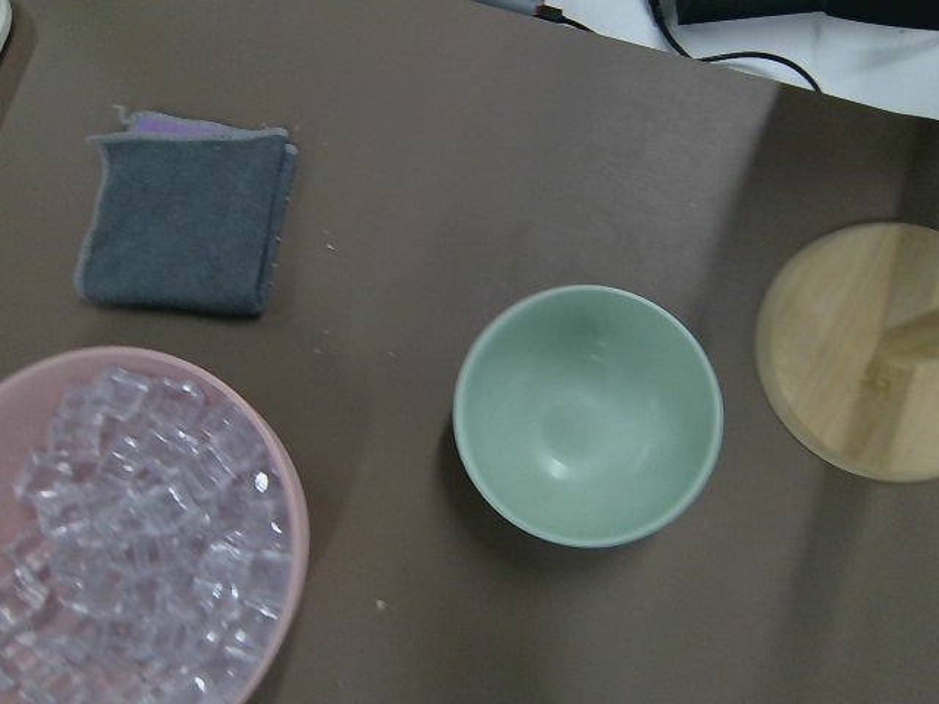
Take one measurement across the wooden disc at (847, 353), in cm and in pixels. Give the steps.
Real span ~ 14.1 cm
Opposite edges: (847, 228), (847, 471)
Span in pixels = 471 - 228 = 243 px
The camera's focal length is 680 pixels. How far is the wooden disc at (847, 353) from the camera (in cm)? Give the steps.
Depth = focal length * real span / span in pixels = 680 * 14.1 / 243 = 39.5 cm
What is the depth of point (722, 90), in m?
0.429
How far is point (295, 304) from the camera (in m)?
0.429
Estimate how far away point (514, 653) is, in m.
0.380
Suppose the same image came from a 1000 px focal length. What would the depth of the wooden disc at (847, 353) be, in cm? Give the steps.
Depth = focal length * real span / span in pixels = 1000 * 14.1 / 243 = 58.0 cm
